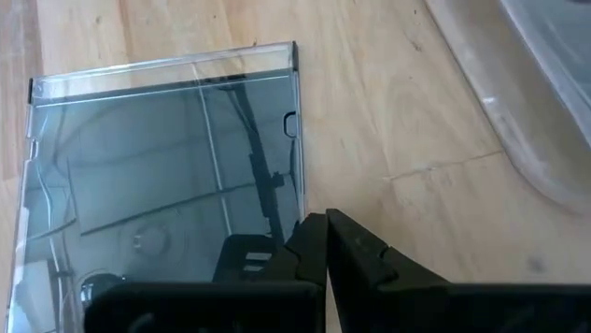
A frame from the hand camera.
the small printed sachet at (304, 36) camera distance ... small printed sachet not visible
